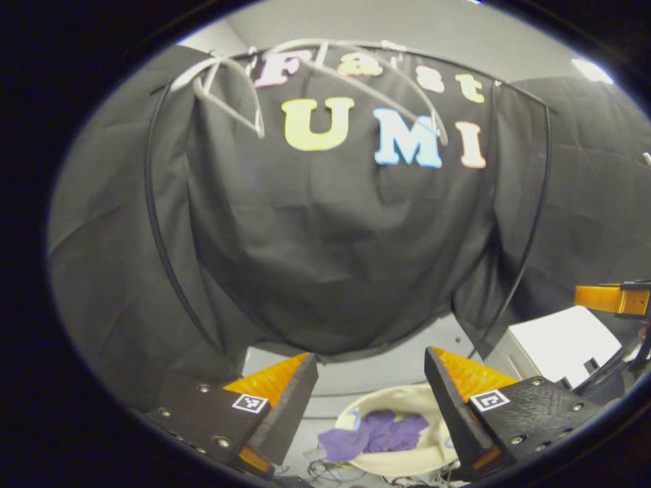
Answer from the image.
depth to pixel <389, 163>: 84.4 centimeters.
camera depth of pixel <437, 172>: 84.7 centimeters.
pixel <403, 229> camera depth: 90.1 centimeters.
